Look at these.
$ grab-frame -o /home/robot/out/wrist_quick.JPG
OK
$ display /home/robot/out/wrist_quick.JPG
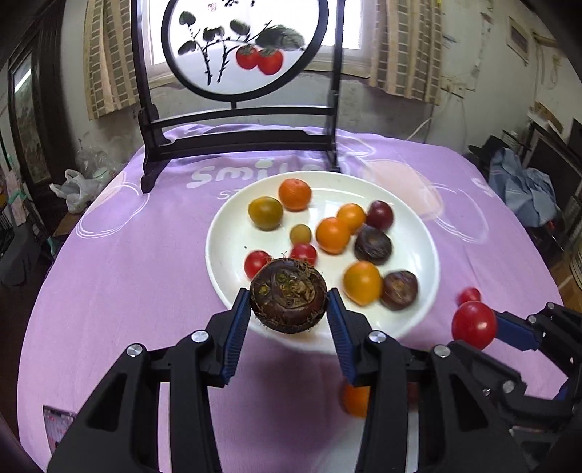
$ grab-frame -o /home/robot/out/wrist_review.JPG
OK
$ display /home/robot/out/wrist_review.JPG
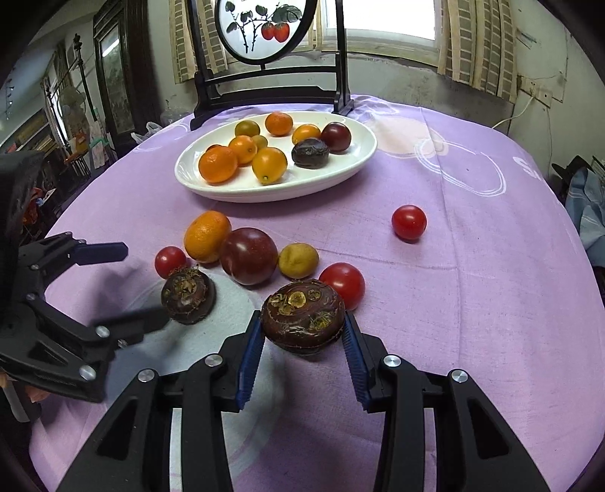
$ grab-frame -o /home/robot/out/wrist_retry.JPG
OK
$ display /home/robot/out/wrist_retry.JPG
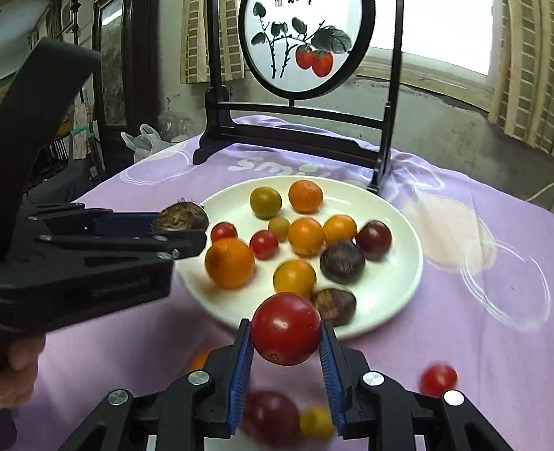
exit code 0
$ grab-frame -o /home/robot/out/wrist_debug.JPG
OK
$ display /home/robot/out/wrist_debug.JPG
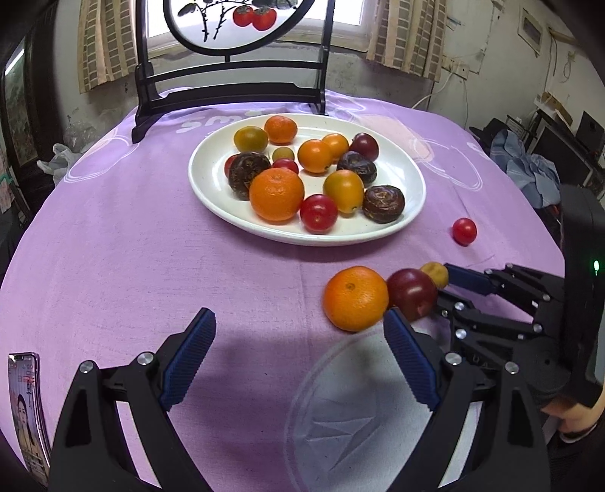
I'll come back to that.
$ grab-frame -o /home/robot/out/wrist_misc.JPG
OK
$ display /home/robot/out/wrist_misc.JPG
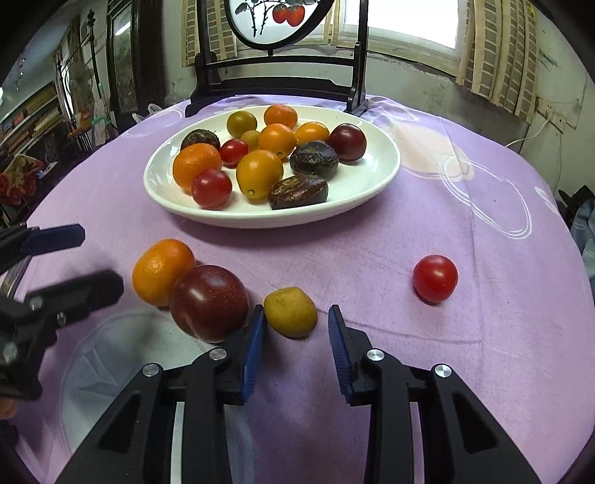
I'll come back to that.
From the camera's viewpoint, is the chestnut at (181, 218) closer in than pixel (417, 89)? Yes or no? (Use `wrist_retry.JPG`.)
yes
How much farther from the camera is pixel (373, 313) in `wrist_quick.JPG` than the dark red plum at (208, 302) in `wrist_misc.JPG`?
4.0 inches
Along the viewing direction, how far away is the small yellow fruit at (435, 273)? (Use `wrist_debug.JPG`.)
~6.4 inches
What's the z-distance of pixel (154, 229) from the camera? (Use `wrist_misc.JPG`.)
~6.7 inches
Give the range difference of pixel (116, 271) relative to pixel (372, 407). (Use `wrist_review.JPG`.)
~4.8 inches
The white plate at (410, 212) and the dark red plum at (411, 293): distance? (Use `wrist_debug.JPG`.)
~3.3 inches
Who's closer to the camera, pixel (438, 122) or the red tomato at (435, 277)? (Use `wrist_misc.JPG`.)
the red tomato at (435, 277)
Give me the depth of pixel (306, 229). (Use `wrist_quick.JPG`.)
~9.5 inches
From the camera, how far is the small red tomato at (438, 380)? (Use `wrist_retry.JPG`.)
~5.9 inches
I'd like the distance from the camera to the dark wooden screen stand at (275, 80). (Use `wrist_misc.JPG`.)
~13.7 inches
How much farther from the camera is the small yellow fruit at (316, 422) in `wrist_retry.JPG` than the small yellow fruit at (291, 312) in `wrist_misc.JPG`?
1.1 inches
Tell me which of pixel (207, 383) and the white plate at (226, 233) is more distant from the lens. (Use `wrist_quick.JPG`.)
the white plate at (226, 233)
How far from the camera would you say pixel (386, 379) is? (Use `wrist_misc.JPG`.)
~2.4 inches
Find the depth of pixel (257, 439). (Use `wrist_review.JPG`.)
~4.0 inches
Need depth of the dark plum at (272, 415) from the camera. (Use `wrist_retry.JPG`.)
~5.2 inches
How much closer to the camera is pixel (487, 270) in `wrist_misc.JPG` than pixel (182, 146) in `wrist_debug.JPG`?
5.6 inches
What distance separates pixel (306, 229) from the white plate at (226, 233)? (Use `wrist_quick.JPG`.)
~3.6 inches
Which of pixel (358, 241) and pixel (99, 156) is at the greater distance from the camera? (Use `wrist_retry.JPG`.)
pixel (99, 156)
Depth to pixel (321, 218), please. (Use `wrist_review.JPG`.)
~8.2 inches
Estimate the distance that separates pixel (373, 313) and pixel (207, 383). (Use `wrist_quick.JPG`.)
~6.8 inches
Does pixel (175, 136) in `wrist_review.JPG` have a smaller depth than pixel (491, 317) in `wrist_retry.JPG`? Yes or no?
no
